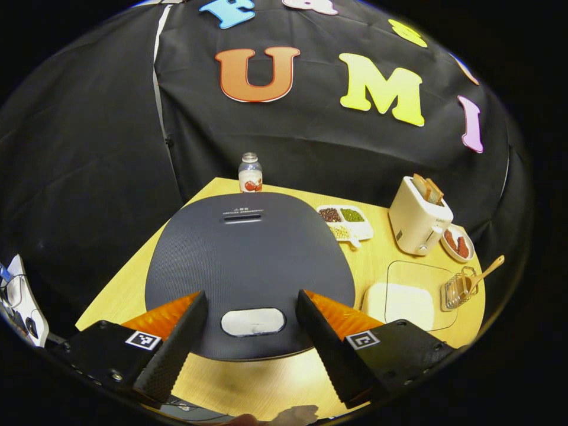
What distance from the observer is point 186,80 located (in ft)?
1.615

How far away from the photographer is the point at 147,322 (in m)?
0.073

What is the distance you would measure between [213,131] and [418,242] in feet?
2.524

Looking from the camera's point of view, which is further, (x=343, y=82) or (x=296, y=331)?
(x=343, y=82)

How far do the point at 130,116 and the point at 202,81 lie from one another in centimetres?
32.6

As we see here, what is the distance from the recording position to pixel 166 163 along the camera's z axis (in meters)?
0.717

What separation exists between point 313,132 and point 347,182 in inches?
9.22

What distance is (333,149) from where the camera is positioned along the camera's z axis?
0.595 meters

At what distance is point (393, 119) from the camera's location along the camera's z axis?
0.495 m

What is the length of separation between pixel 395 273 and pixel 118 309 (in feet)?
2.005

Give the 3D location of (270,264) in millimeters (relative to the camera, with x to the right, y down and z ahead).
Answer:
(-12, 53, 167)

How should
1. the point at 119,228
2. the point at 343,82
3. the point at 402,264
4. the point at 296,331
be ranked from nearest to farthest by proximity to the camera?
the point at 296,331 → the point at 402,264 → the point at 343,82 → the point at 119,228

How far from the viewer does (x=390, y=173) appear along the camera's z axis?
0.607 meters

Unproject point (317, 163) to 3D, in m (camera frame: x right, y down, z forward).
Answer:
(0.120, -0.197, 0.635)

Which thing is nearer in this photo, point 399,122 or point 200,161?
point 399,122

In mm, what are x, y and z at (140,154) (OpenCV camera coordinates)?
(-576, -279, 574)

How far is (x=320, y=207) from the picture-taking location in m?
0.536

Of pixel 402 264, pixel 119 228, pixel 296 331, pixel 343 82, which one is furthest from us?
pixel 119 228

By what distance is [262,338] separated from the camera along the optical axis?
11.3 cm

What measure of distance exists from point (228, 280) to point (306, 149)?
57.2 centimetres

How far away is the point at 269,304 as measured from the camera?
0.137m

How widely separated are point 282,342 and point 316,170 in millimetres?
620

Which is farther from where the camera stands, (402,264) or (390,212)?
(390,212)
